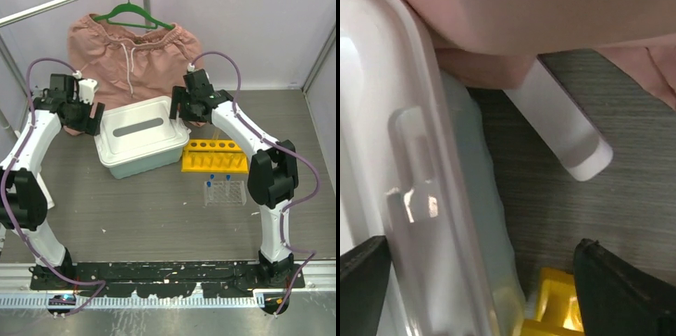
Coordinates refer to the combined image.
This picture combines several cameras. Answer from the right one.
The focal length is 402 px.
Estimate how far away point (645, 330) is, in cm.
8.3
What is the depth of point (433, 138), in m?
0.140
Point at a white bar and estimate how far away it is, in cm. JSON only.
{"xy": [562, 129], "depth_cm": 24.8}
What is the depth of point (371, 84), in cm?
13.5
